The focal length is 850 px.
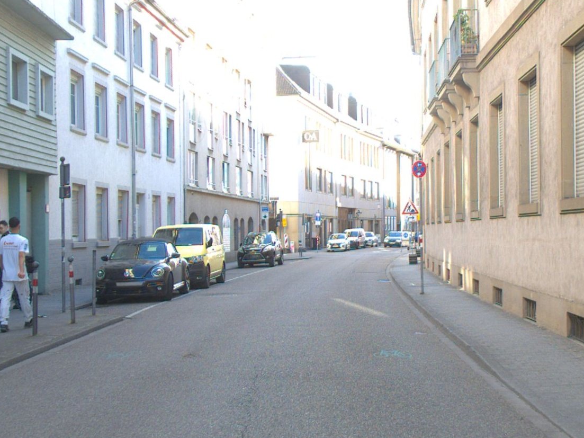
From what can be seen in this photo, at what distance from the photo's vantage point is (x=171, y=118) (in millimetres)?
36173

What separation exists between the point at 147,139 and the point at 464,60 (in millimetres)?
16798

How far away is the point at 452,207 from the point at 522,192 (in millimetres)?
9624

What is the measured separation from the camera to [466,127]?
21300 millimetres

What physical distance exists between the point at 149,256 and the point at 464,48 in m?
9.97

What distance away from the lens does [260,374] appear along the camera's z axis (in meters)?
9.24

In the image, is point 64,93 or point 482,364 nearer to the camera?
point 482,364

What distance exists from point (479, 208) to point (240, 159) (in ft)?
103

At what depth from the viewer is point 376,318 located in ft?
51.5

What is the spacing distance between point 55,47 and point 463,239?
1169 centimetres

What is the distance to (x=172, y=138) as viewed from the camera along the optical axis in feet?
120

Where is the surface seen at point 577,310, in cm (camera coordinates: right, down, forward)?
(382, 116, 1126)

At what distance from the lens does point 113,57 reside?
28732 millimetres

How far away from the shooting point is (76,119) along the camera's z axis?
25.7 meters

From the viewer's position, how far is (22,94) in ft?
66.7

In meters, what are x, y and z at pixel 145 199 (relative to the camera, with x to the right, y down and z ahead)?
(-5.46, -0.67, 32.16)

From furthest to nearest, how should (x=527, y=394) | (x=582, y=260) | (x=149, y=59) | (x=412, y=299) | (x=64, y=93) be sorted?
(x=149, y=59) → (x=64, y=93) → (x=412, y=299) → (x=582, y=260) → (x=527, y=394)

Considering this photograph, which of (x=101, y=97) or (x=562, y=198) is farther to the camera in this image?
(x=101, y=97)

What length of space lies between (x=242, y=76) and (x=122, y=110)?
21532 millimetres

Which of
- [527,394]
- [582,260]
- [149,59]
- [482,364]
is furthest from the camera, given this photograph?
[149,59]

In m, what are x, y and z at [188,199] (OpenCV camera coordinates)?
(-4.67, -0.84, 38.93)

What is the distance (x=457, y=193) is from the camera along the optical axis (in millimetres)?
23106

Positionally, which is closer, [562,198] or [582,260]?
[582,260]
